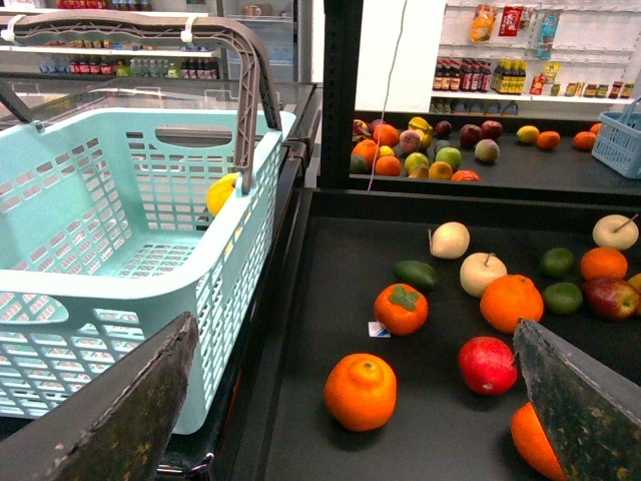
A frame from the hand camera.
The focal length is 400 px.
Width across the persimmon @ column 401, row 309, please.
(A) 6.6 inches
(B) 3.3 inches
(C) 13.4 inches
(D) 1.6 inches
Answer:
(B)
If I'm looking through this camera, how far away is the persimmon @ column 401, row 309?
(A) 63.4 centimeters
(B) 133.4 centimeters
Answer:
(A)
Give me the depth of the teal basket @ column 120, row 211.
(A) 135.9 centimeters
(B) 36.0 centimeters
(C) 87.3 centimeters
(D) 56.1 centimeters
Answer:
(D)
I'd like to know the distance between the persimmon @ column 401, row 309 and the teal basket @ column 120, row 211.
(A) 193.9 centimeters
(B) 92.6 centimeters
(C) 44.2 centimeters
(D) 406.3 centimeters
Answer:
(C)
